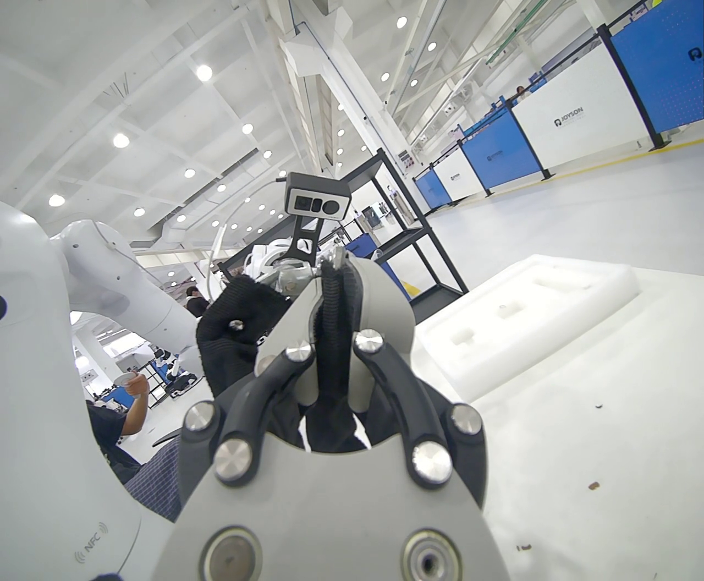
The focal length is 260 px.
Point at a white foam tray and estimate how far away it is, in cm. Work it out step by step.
Location: (528, 315)
Endpoints: (440, 368), (603, 263)
Size in the image = √((603 − 440)² + (368 − 263)²) = 194 px
Real size ≈ 29.9 cm
Depth = focal length × real size / size in the image = 260 × 29.9 / 194 = 40.1 cm
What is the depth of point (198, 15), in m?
2.10
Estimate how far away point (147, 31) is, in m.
1.89
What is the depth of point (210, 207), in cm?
500.2
